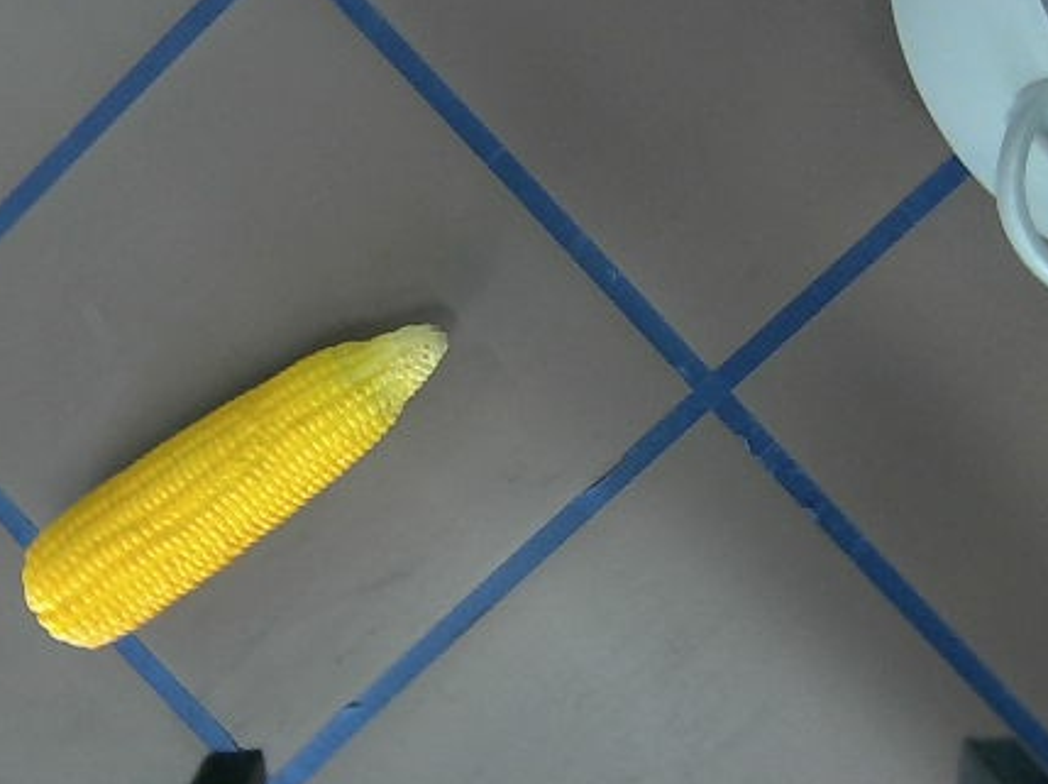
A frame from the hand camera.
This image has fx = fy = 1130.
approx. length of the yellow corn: 18 cm.
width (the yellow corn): 5 cm.
